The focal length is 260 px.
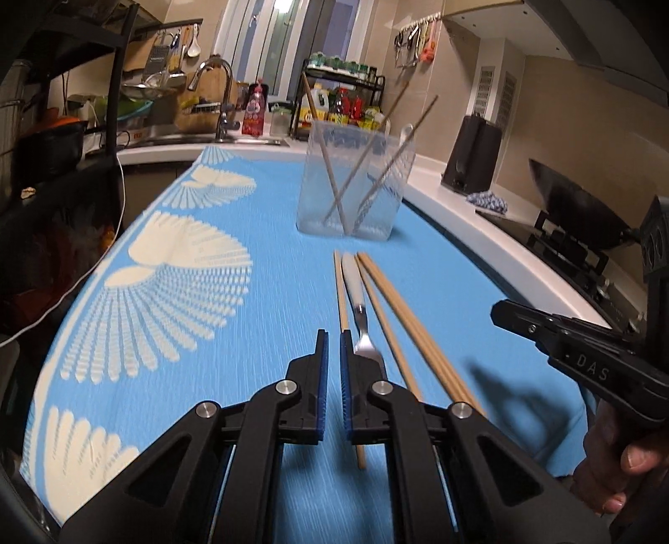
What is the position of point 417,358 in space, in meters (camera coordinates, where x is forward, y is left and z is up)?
(0.193, -0.067, -0.069)

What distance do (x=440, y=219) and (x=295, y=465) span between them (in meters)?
0.468

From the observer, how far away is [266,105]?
107.5 cm

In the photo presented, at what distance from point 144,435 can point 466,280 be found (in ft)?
1.235

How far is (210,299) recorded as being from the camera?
0.673ft

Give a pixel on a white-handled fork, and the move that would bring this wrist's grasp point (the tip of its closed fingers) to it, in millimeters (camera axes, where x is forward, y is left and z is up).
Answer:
(360, 318), offset (86, -22, -4)

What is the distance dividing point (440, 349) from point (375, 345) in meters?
0.062

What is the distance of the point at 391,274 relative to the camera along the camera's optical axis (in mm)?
303

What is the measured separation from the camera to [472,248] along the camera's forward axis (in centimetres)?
38.7

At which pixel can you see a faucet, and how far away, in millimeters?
(228, 87), 818 millimeters

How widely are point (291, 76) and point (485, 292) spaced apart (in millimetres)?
1345

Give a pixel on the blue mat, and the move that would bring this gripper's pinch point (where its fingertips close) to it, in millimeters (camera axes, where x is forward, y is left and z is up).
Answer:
(250,234), offset (186, 109, 83)

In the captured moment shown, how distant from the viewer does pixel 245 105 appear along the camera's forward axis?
97.8 cm

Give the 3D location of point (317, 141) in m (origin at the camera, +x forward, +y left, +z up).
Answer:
(0.289, 0.022, 0.162)

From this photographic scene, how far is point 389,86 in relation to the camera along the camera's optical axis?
985 millimetres

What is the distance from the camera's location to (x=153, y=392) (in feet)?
0.387

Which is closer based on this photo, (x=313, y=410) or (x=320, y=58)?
(x=313, y=410)

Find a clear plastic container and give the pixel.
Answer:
(356, 184)

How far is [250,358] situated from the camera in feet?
0.549

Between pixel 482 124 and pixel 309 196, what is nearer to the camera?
pixel 309 196

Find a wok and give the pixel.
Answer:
(581, 209)

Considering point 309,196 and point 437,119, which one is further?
point 437,119
